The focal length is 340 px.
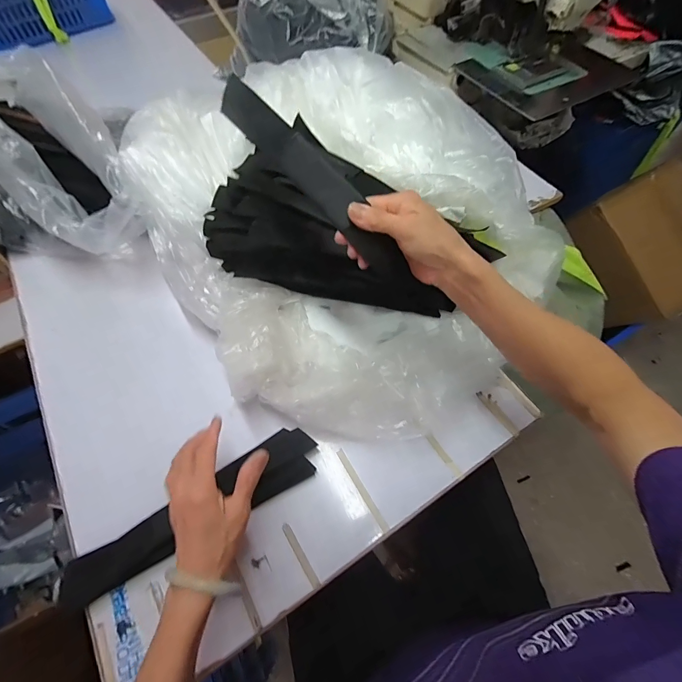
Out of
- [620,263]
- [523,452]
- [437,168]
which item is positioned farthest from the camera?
[523,452]

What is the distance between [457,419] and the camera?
49.1 cm

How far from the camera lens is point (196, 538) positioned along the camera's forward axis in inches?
11.91

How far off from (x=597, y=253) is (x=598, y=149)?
0.593m

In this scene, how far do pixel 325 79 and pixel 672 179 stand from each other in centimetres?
101.7

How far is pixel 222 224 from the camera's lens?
520 millimetres

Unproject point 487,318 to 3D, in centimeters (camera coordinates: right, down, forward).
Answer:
(14.5, -2.2, 34.2)

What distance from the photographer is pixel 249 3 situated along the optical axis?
0.724 meters

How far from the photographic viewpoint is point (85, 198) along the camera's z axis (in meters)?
0.615

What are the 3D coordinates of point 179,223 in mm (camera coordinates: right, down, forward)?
(-239, -174, 510)

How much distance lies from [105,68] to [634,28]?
1.639m

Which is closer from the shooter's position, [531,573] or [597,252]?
[531,573]

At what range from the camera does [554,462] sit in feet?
3.547

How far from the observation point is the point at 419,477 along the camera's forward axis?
467mm

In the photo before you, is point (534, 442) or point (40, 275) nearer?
point (40, 275)

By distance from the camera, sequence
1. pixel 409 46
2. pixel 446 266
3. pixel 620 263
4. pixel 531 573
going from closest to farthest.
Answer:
pixel 446 266
pixel 531 573
pixel 409 46
pixel 620 263

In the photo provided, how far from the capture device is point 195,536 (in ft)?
0.995

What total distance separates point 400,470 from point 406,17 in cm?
115.8

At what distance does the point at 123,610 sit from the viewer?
387mm

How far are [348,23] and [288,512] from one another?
3.032 ft

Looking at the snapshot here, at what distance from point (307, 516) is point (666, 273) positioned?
59.73 inches

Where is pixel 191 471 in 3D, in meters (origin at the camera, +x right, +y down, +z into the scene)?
(-0.143, 0.124, 0.328)

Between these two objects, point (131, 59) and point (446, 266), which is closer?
point (446, 266)
